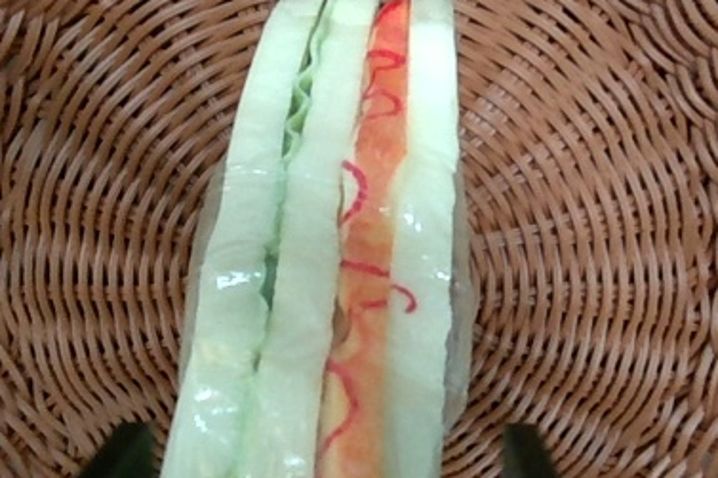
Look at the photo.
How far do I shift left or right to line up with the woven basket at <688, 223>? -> Right 10.2 centimetres
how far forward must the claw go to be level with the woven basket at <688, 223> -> Around 6.4 centimetres
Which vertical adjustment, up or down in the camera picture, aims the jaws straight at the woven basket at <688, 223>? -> Up
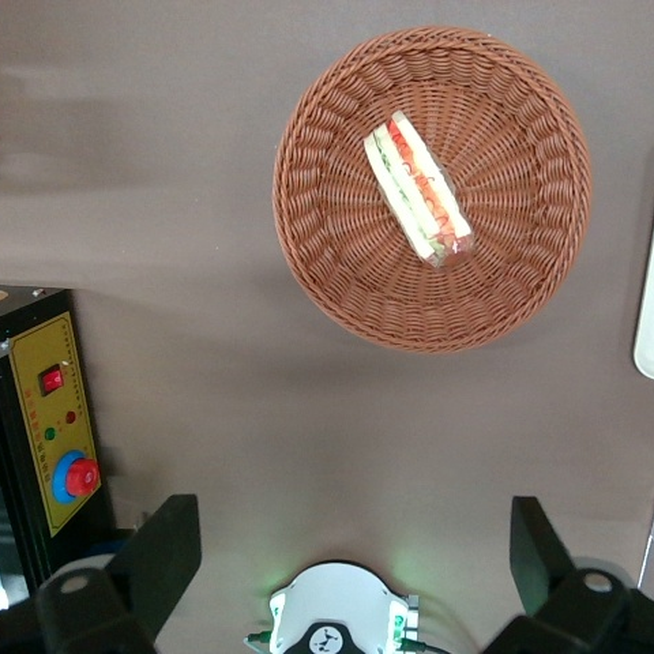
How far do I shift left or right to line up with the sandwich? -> Right 3.1 centimetres
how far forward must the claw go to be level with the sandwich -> Around 30.4 centimetres
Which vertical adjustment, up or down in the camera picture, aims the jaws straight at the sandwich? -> Up
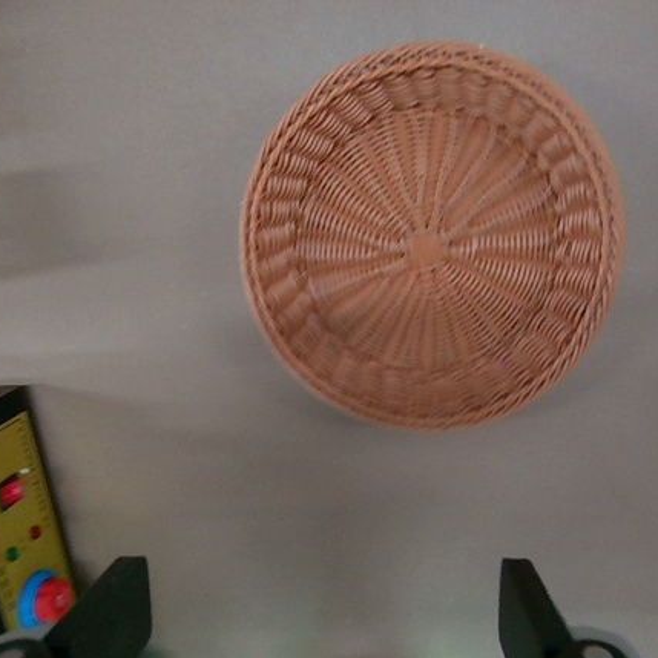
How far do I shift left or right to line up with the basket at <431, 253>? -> Right 6.3 centimetres
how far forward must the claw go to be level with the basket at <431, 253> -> Around 35.8 centimetres
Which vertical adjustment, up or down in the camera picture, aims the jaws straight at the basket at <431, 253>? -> Up
